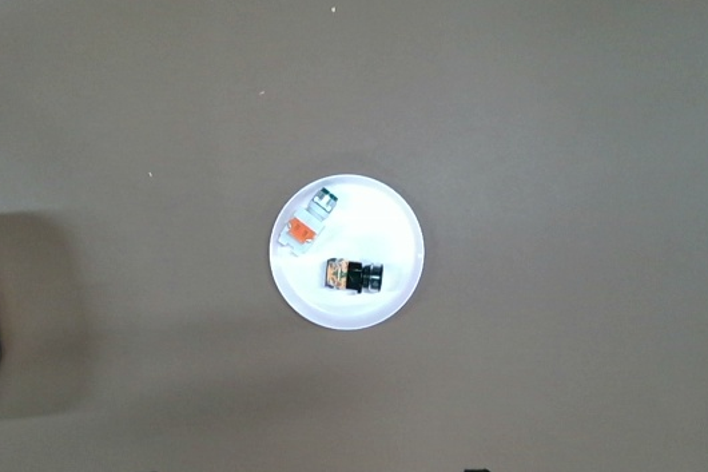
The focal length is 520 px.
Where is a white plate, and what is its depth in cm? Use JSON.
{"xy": [373, 226], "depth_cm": 62.8}
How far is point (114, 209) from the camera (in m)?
0.629
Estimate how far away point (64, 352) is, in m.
0.647
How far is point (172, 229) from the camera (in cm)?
63.1
